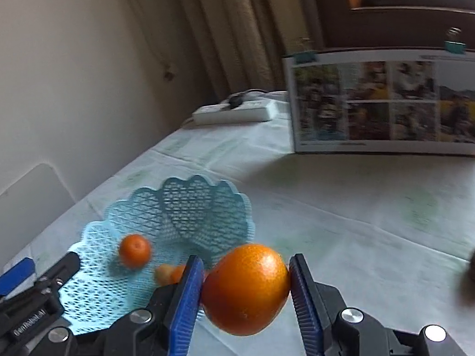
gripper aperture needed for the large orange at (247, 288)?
About 3.2 cm, judging by the image.
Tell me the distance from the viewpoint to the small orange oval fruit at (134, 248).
I'd say 28.5 cm.
